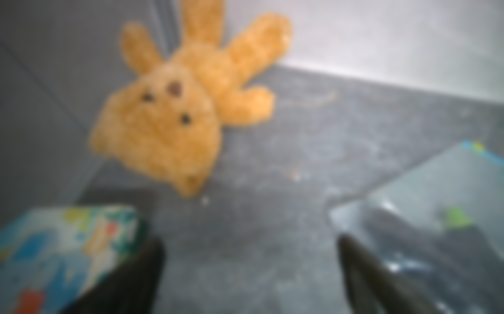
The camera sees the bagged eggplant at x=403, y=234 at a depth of 213 millimeters.
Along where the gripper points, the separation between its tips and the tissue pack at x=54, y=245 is 30 millimeters.
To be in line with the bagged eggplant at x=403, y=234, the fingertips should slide 185 millimeters to the right.
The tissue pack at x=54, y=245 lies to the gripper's left.
